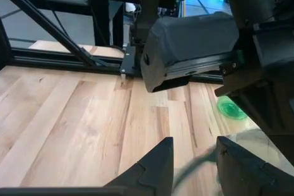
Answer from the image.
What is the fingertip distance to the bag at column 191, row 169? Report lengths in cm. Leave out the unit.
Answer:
27.5
